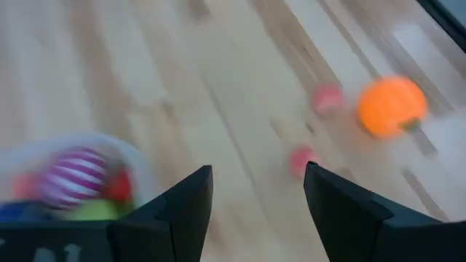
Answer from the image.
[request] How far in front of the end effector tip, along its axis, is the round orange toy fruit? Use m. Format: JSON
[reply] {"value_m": 0.097}
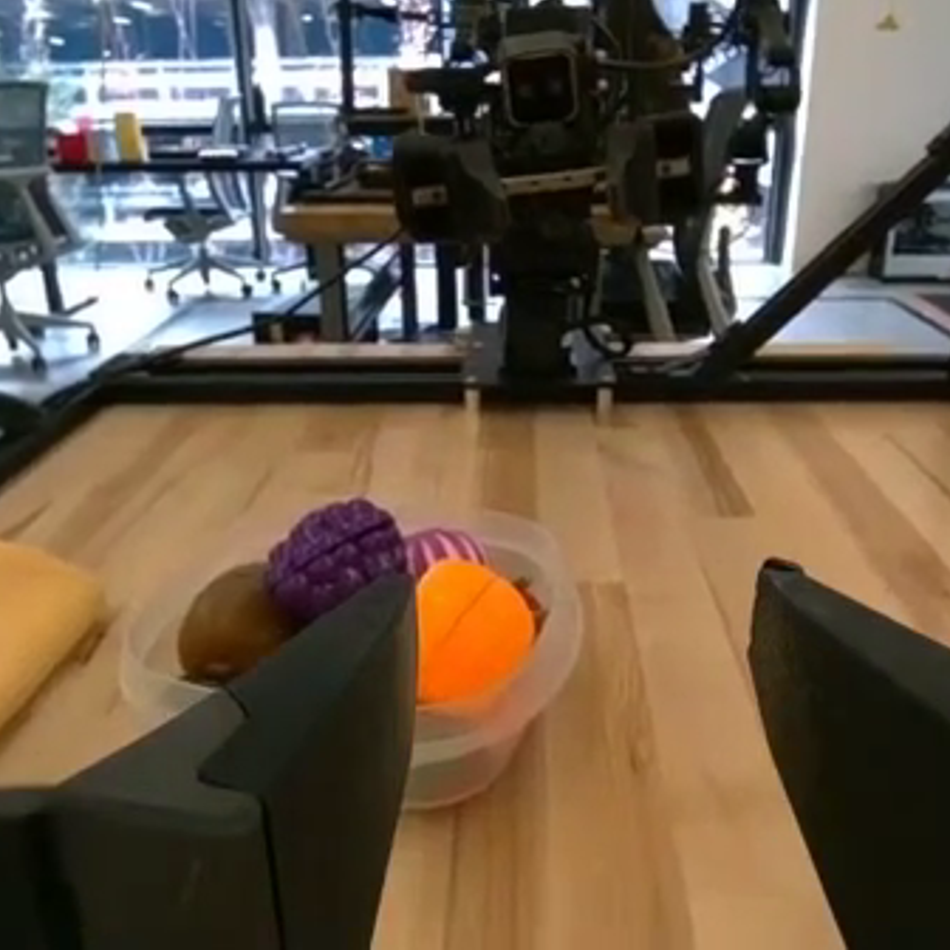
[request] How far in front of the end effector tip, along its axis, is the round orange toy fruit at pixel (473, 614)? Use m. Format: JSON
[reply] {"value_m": 0.179}
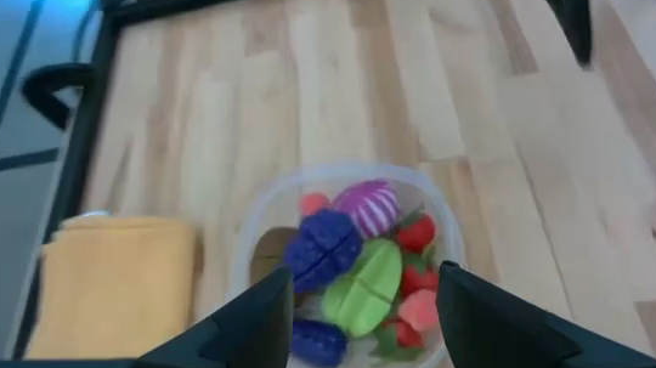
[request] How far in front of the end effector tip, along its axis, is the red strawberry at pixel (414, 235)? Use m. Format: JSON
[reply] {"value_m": 0.184}
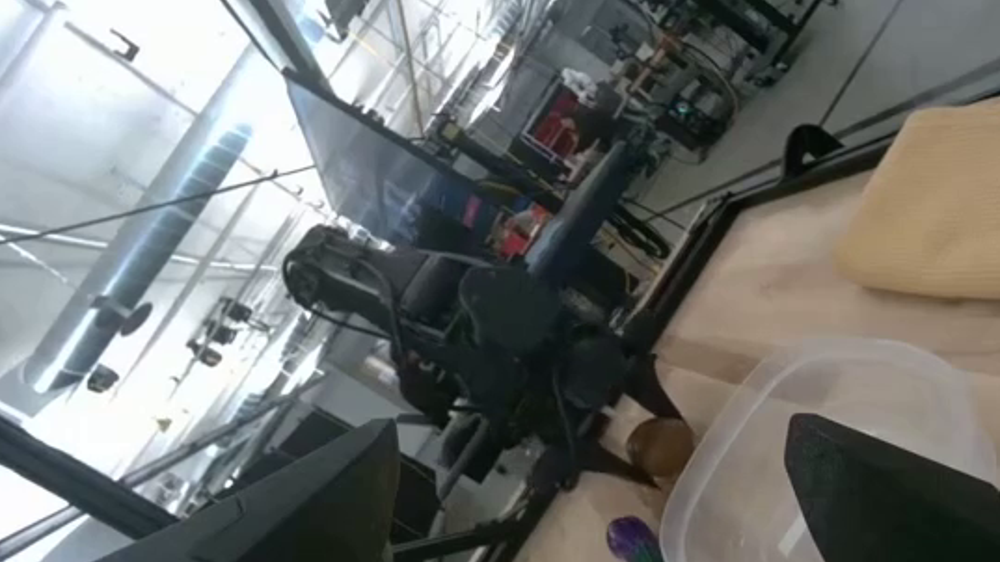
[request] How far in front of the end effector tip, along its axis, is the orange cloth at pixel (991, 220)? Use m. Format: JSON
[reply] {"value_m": 0.229}
